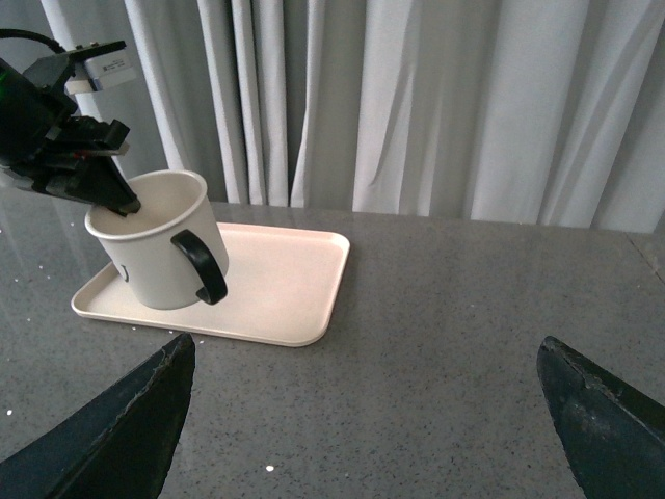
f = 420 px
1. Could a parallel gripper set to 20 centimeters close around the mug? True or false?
true
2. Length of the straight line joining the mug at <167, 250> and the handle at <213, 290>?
Around 5.2 centimeters, point to point.
